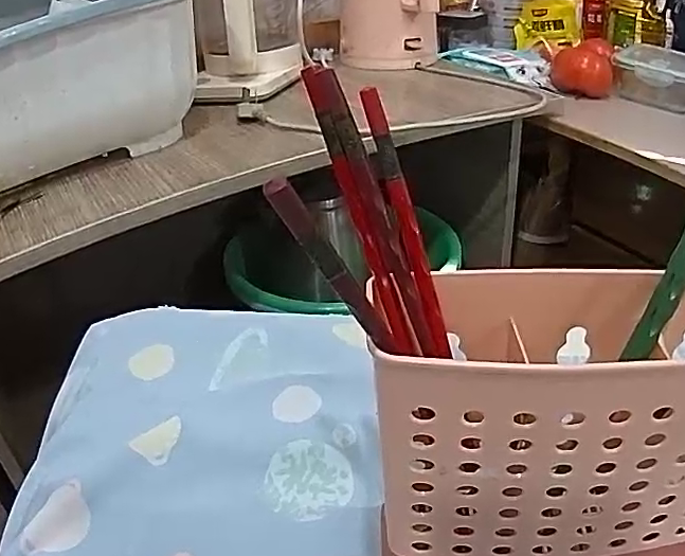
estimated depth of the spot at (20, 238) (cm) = 54
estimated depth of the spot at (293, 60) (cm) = 86
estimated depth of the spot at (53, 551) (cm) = 32
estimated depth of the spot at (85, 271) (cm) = 91
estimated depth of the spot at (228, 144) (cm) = 69
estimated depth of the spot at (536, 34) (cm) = 99
